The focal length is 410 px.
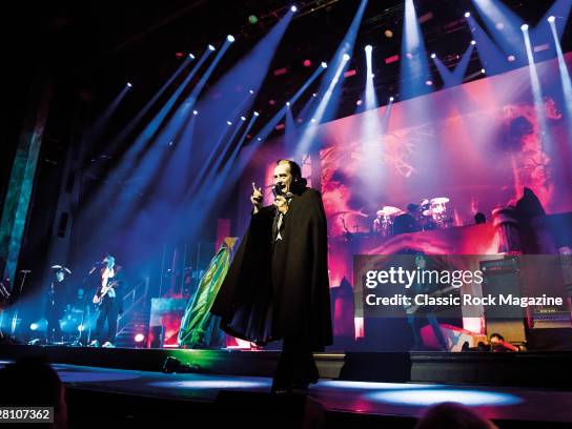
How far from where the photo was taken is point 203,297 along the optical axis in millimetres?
5897

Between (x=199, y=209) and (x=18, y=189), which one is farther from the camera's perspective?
(x=199, y=209)

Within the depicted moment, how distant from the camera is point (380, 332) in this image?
929 centimetres

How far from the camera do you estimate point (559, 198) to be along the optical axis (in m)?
8.00

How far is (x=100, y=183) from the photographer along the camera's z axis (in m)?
13.2

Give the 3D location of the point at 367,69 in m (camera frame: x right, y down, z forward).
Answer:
(2.09, -3.71, 10.35)

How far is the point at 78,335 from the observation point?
31.2ft

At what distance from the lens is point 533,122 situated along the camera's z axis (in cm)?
856

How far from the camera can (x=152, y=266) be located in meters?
14.4

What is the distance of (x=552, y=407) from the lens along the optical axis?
6.50 feet

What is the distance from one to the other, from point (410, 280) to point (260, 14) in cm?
670

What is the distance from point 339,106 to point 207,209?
5590 mm

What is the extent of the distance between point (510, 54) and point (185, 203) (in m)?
10.4

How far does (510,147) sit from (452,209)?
69.9 inches

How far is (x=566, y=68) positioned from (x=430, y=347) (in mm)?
6791

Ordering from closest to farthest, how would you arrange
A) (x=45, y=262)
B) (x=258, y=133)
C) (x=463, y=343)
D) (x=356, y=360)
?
(x=356, y=360) < (x=463, y=343) < (x=45, y=262) < (x=258, y=133)

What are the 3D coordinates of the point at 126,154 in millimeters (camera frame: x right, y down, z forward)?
(-5015, -1906, 12903)

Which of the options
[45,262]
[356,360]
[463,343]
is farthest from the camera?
[45,262]

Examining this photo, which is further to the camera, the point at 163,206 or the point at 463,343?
the point at 163,206

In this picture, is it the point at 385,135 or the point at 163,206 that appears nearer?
the point at 385,135

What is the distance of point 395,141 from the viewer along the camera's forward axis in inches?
405

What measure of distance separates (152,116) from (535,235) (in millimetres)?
10314

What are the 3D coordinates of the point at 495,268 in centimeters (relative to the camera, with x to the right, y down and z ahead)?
(409, 106, 782)
